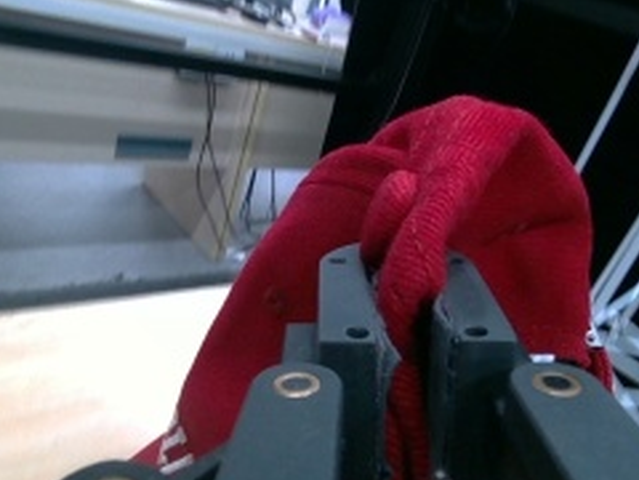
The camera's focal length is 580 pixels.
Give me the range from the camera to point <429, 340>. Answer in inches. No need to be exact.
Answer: Roughly 4 in.
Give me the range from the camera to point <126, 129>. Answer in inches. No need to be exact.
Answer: Roughly 60 in.
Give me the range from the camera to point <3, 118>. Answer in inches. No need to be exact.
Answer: Roughly 53 in.
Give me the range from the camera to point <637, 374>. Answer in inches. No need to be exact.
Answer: Roughly 13 in.
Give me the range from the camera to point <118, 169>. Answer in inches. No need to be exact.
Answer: Roughly 90 in.
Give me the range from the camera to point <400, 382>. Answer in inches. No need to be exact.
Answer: Roughly 4 in.
